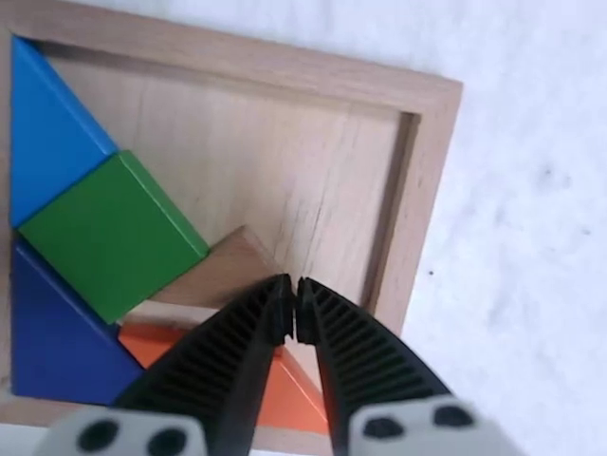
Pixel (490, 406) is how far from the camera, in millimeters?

144

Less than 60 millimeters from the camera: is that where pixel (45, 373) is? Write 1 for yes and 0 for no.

0

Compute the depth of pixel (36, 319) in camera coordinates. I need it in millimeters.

118

